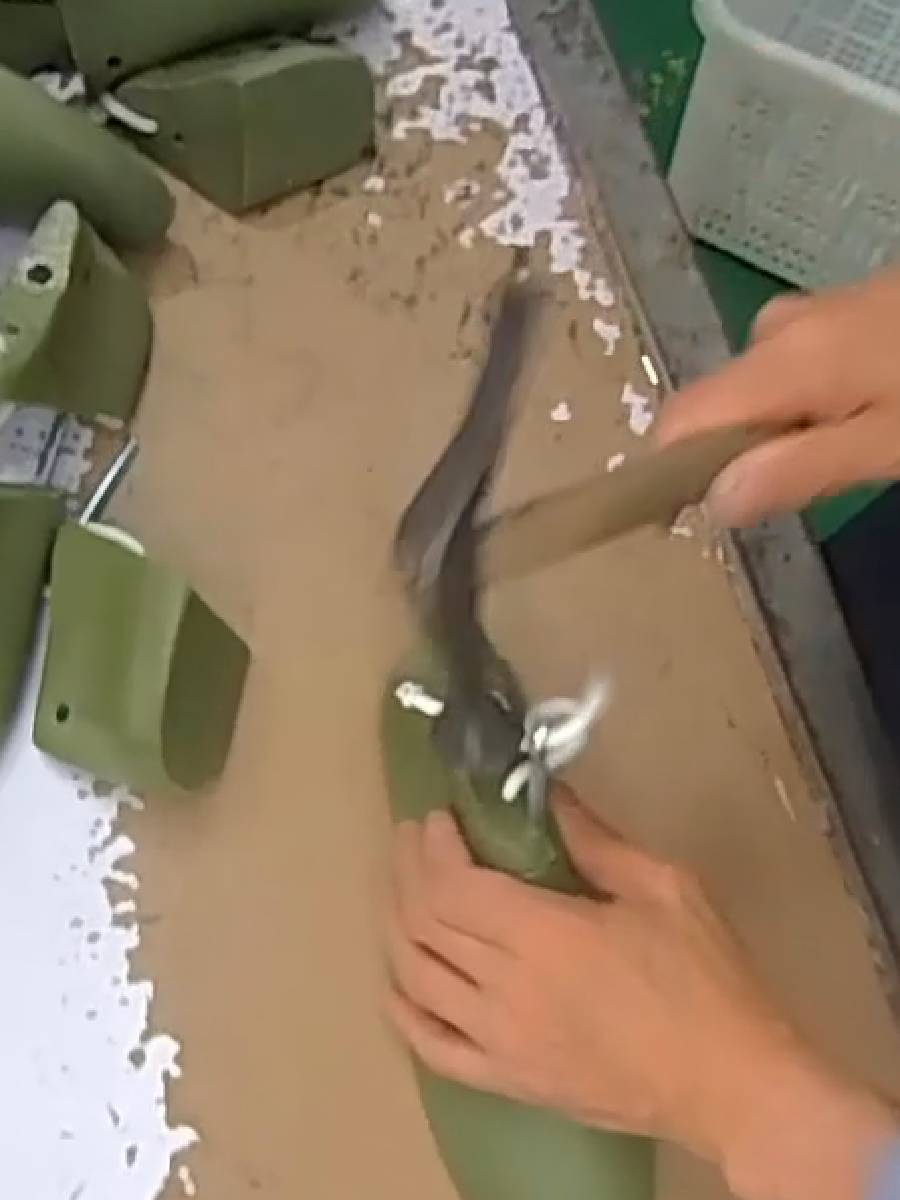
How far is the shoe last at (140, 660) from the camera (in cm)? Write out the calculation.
Endpoints: (130, 539), (132, 797)
Physical span ≈ 10.4 cm
Span in pixels = √((132 − 130)² + (797 − 539)²) = 258 px
Focal length ≈ 1220 px
Depth = focal length × physical span / span in pixels = 1220 × 10.4 / 258 = 49.2 cm
